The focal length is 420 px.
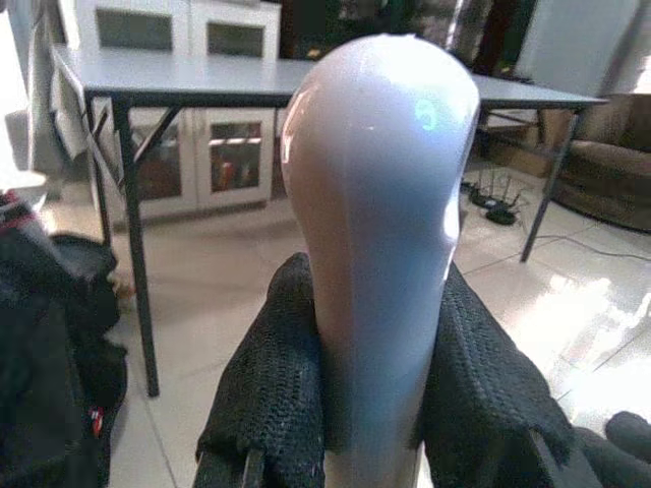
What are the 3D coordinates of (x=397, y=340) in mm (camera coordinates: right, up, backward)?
(10, -14, -60)

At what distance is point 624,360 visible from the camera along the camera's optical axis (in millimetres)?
1211

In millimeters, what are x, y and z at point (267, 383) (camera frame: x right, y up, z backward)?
(-9, -19, -57)

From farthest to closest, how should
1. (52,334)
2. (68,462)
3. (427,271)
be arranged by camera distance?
(52,334)
(68,462)
(427,271)

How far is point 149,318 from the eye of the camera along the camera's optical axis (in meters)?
0.832

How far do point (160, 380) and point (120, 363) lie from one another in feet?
0.399

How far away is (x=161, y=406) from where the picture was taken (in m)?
0.899

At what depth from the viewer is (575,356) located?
1194 millimetres

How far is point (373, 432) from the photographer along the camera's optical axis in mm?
68

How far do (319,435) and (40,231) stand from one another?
1074mm

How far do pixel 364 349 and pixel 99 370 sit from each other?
0.942 metres

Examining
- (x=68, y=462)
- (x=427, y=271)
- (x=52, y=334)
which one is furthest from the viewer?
(x=52, y=334)

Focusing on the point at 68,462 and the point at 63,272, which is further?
the point at 63,272

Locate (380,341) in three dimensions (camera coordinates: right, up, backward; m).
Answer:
(0.007, -0.014, -0.060)

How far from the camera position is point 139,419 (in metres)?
0.867

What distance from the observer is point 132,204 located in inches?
29.55

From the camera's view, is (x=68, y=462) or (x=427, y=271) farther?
(x=68, y=462)

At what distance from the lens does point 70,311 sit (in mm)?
891

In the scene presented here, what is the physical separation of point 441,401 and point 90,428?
30.74 inches

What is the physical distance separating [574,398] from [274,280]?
1.218 metres

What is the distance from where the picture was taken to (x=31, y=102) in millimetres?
1434

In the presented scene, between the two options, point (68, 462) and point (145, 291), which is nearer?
point (68, 462)

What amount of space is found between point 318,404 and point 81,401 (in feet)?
2.502
